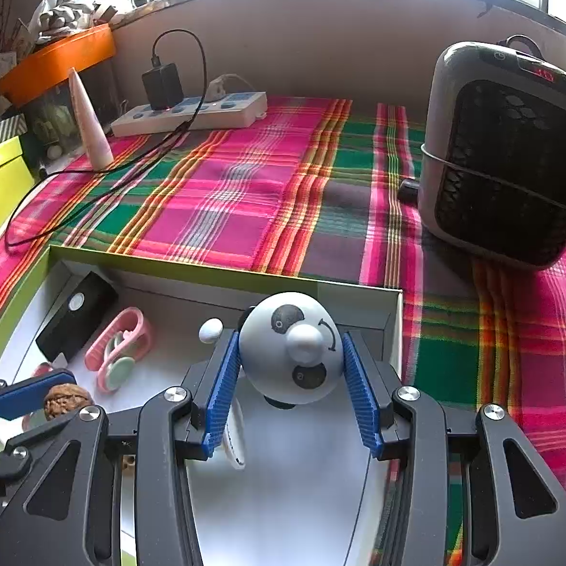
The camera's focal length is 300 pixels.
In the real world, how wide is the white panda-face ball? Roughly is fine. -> 4 centimetres
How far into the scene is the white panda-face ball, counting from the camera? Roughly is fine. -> 10 centimetres
